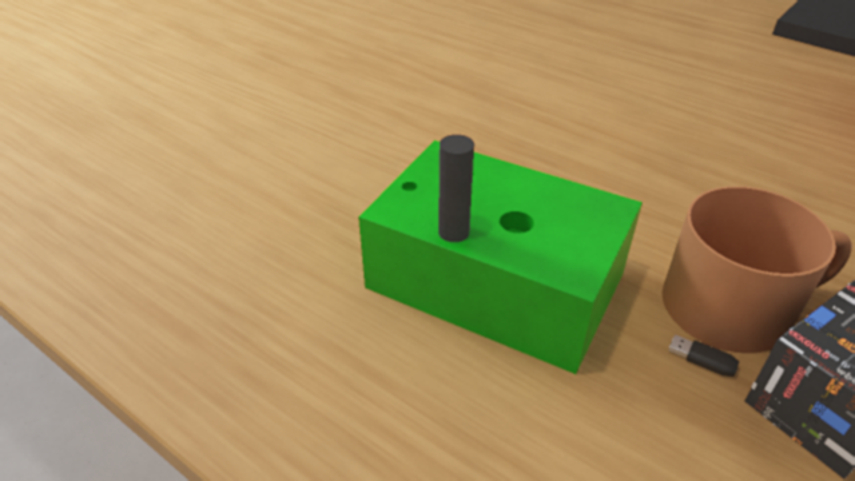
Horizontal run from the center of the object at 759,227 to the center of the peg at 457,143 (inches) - 8 inches
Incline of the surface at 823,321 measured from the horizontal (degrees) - 0°
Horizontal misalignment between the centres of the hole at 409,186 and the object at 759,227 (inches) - 9 inches
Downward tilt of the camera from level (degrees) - 41°
